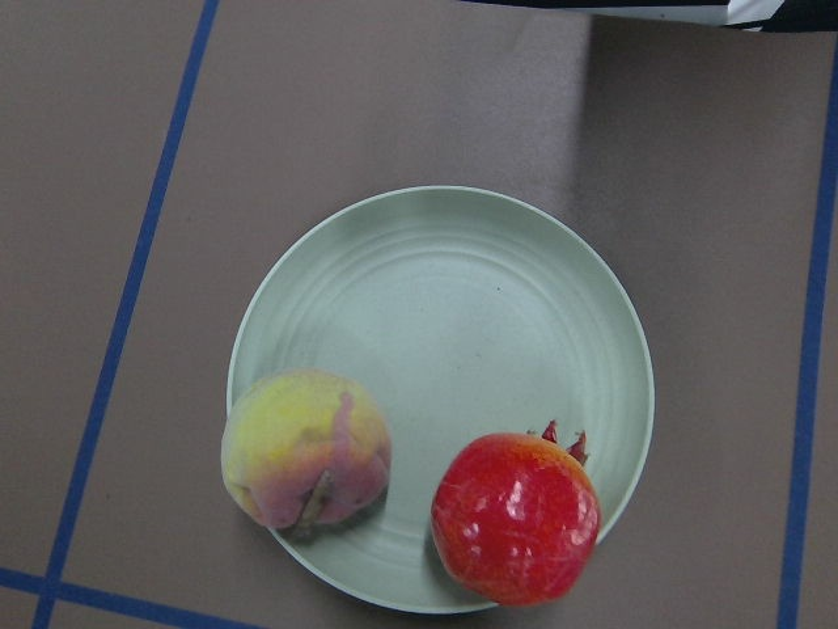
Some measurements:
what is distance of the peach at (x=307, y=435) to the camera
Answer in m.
0.271 metres
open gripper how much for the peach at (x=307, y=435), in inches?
3.2 inches
